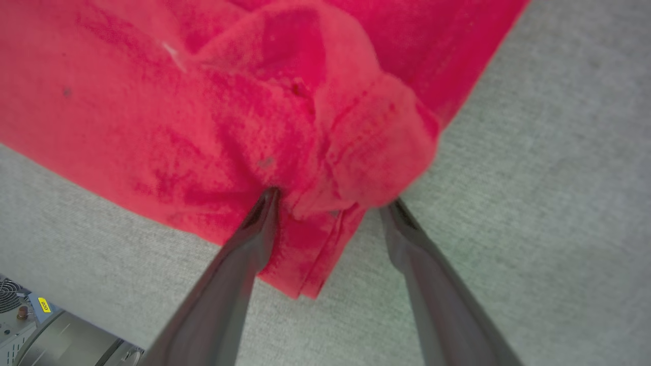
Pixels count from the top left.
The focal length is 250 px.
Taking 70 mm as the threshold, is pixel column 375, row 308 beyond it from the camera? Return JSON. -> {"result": true}
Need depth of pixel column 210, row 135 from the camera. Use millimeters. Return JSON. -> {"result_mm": 85}
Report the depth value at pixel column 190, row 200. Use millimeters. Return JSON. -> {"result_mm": 94}
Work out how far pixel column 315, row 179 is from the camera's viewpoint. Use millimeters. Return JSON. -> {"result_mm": 85}
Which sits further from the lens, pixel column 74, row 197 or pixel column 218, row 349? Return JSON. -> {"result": "pixel column 74, row 197"}
